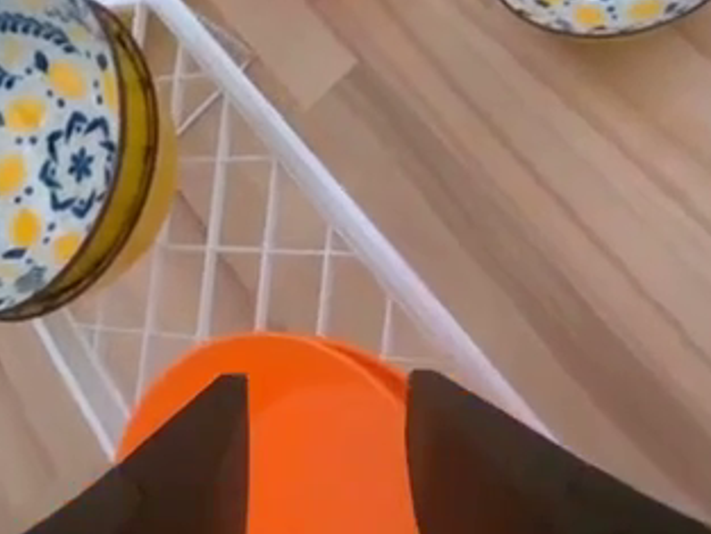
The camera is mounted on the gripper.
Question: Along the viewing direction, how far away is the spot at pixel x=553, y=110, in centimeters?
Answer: Looks like 40 cm.

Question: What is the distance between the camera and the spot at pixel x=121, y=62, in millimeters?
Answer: That's 220 mm.

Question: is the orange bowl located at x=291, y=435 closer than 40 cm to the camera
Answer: yes

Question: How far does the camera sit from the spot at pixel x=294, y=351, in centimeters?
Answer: Approximately 21 cm.

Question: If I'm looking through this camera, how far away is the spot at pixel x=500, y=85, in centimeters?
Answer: That's 41 cm.

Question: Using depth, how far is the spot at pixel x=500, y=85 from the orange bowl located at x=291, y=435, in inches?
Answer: About 10 in, straight-line.

